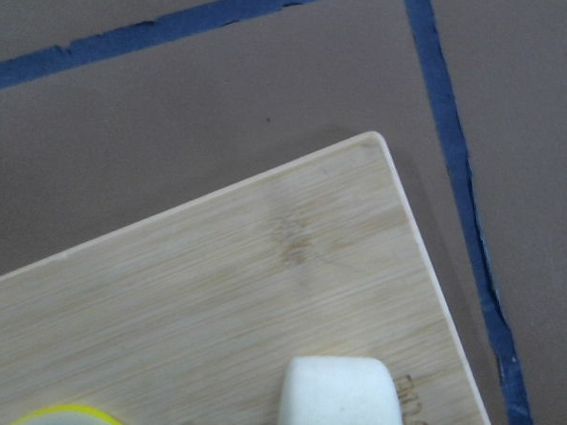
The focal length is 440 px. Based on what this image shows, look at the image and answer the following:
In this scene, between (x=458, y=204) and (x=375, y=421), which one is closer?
(x=375, y=421)

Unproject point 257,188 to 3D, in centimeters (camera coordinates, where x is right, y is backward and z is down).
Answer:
(-0.9, -15.5, -0.8)

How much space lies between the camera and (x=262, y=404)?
15.7 cm

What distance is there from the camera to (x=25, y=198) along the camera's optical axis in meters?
0.169

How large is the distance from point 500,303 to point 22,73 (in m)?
0.203

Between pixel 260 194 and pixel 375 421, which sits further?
pixel 260 194

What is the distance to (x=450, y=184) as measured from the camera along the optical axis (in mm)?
168

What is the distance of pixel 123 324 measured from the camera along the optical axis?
0.516 ft

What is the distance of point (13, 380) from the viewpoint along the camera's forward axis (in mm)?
159

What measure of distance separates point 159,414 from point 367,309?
0.084m

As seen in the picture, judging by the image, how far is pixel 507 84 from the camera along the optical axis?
0.548 feet

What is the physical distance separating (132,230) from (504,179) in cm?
14.0

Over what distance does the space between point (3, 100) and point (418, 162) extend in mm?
159

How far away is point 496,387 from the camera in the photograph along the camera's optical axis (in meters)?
0.170

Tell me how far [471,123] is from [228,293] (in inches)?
4.39

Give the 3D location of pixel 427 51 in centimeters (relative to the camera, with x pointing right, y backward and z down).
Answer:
(5.5, -16.7, -6.1)

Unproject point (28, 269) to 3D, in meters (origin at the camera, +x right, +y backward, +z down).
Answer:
(-0.091, -0.159, 0.020)

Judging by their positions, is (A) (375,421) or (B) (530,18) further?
(B) (530,18)

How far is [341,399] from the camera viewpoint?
0.126 metres

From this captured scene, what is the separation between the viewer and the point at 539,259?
169 millimetres

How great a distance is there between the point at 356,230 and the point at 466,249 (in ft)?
0.157
